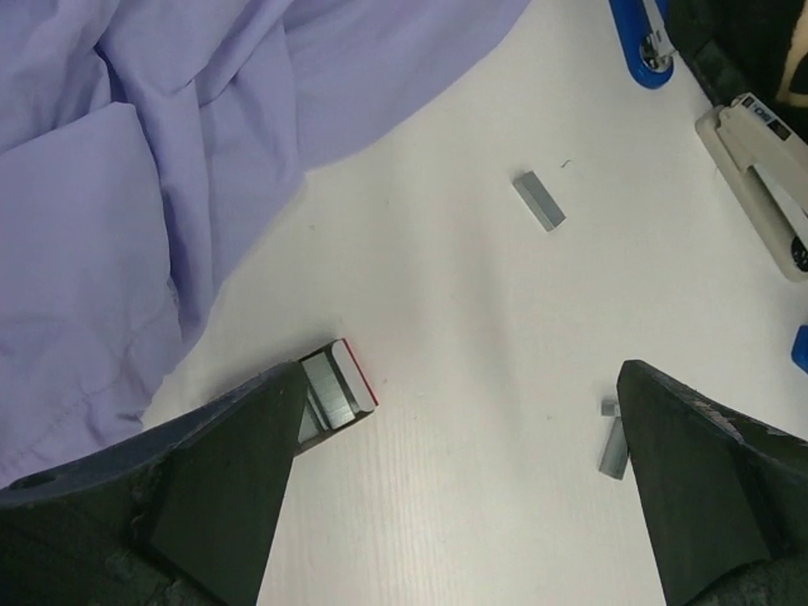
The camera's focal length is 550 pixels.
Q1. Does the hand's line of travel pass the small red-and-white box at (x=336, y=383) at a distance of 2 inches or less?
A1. No.

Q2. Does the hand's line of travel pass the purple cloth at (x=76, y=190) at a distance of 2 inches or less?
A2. No.

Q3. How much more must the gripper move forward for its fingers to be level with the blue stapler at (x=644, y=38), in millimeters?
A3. About 302 millimeters.

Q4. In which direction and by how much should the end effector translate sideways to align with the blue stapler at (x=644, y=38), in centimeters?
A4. Right: 12.7 centimeters.

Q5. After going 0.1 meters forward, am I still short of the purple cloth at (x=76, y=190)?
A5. No.

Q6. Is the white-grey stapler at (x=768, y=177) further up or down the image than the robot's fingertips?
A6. Up.

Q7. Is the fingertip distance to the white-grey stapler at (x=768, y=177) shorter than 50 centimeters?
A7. Yes.

